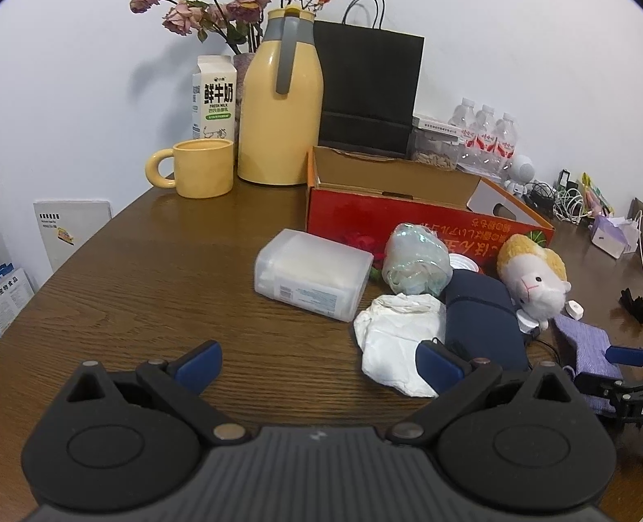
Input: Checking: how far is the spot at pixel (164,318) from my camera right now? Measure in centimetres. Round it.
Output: Approx. 21 centimetres.
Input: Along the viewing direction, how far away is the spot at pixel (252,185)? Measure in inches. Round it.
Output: Approx. 19 inches.
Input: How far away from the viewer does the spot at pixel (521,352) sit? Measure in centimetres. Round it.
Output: Approx. 19 centimetres.
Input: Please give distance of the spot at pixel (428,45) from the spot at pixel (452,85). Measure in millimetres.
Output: Approx. 116 millimetres.
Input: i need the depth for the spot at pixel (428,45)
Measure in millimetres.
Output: Approx. 559 millimetres.
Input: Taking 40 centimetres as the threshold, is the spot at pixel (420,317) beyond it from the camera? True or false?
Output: False.
